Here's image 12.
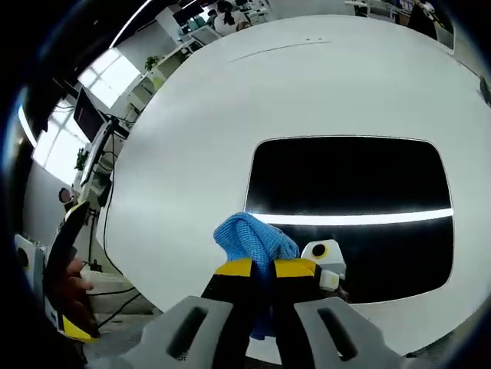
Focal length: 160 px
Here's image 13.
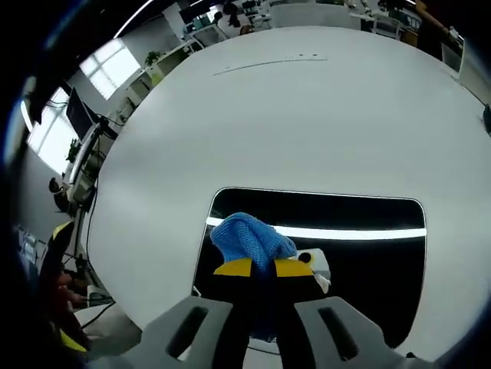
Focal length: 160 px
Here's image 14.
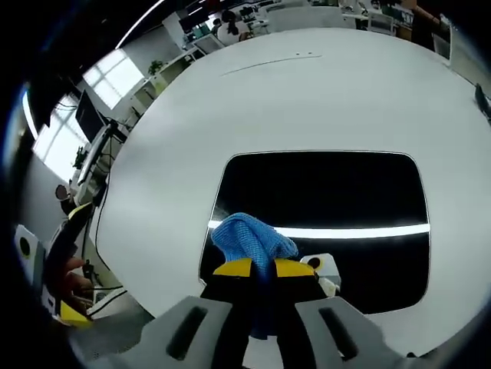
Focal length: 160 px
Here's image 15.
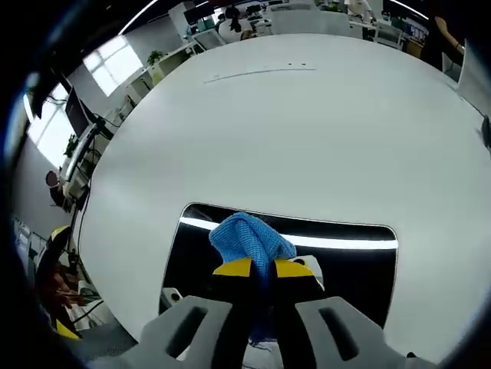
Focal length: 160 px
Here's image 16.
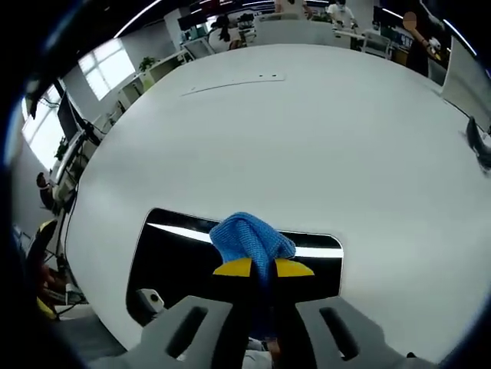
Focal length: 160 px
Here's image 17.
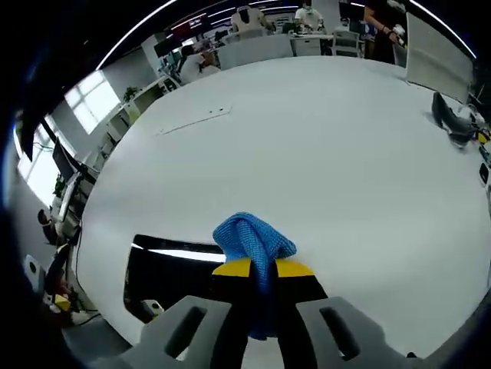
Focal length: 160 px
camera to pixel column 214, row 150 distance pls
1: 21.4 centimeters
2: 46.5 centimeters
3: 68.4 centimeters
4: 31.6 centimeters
4: 31.6 centimeters

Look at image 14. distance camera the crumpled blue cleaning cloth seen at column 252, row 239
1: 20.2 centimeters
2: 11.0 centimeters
2: 11.0 centimeters

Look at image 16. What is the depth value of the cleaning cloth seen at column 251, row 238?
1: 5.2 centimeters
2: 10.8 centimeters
2: 10.8 centimeters

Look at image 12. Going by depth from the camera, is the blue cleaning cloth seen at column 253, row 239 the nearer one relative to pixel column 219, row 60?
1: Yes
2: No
1: Yes

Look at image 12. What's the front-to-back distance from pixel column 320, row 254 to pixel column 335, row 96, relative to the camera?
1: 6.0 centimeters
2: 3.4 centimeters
1: 6.0 centimeters

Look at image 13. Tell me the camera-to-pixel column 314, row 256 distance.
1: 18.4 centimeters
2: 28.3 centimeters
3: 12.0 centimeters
3: 12.0 centimeters

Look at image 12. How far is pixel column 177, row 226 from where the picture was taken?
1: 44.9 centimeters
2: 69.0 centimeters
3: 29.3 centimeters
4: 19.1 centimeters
4: 19.1 centimeters

